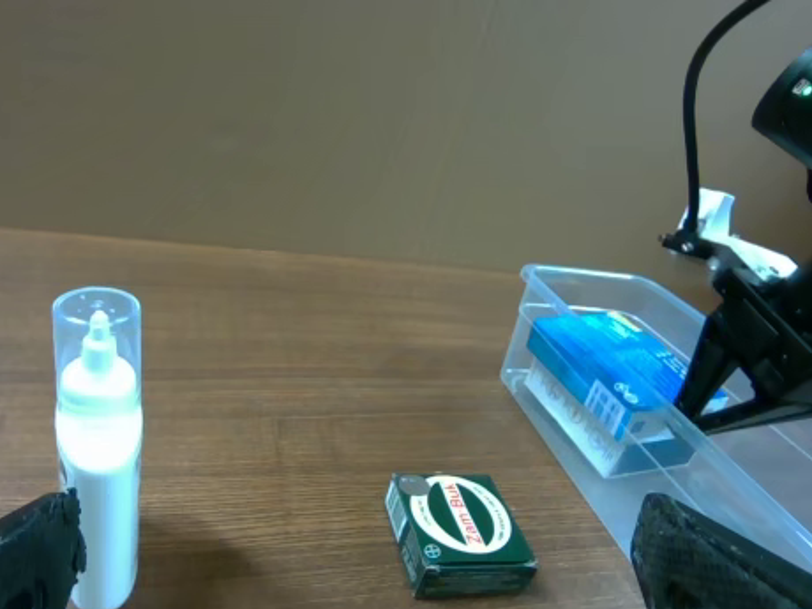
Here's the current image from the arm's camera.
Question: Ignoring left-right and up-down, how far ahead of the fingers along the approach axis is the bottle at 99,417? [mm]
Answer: 93mm

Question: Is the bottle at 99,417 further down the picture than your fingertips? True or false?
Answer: false

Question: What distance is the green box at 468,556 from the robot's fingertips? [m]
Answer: 0.213m

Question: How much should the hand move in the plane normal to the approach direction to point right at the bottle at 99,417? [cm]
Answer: left: 9.1cm and down: 4.6cm

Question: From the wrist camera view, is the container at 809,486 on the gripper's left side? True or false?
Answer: false

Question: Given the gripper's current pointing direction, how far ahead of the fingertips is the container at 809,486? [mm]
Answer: 203mm

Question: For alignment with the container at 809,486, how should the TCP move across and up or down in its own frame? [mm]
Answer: right: 281mm and down: 178mm

